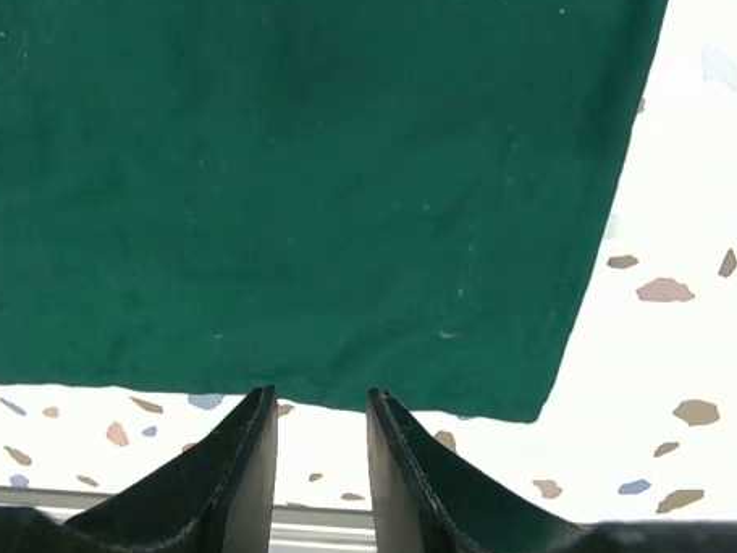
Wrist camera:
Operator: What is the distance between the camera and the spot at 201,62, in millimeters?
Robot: 193 millimeters
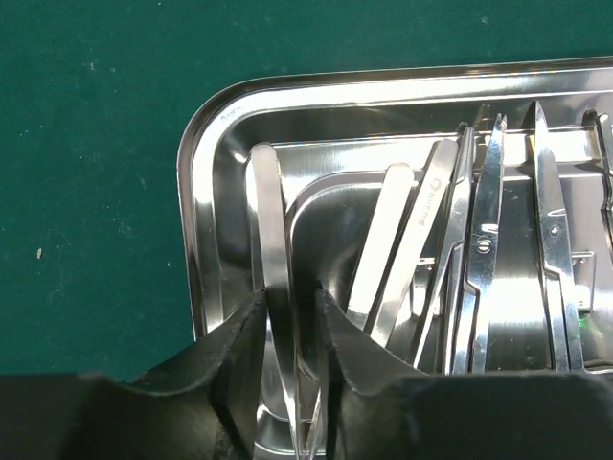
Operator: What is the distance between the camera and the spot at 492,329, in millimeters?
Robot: 150 millimeters
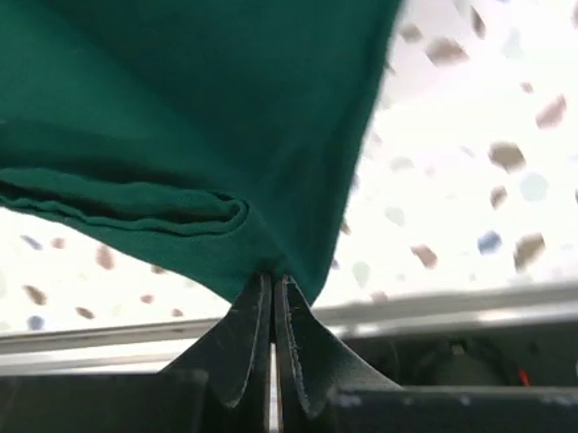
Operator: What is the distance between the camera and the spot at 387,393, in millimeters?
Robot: 34 millimeters
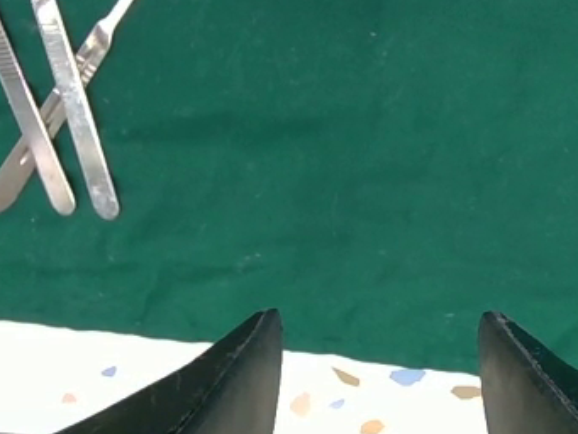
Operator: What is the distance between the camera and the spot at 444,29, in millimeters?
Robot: 235 millimeters
